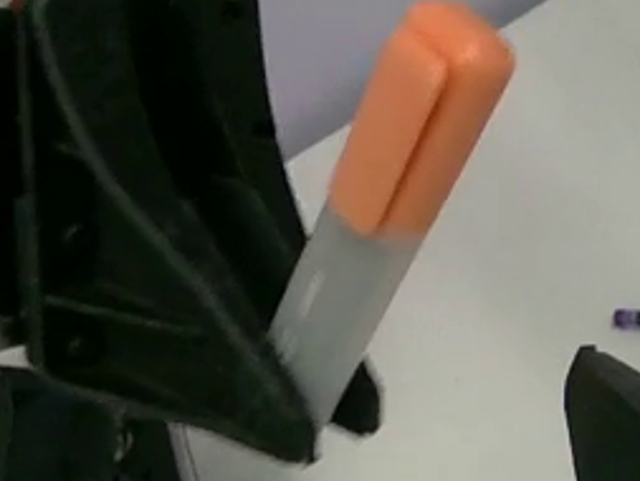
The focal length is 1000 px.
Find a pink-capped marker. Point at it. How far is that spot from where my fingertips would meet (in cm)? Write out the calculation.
Where the fingertips would meet: pixel (286, 377), depth ≈ 14.9 cm
Pink-capped marker: pixel (443, 74), depth ≈ 16.2 cm
Forward = object depth − fingertip depth = 16.2 − 14.9 = 1.3 cm
Right of the fingertips ≈ 2.5 cm
Down from the fingertips ≈ -4.7 cm
Total distance = √(forward² + right² + down²) = √(1.3² + 2.5² + (-4.7)²) = 5.5 cm
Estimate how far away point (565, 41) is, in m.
0.687
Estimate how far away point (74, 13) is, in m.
0.228
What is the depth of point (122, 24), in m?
0.237
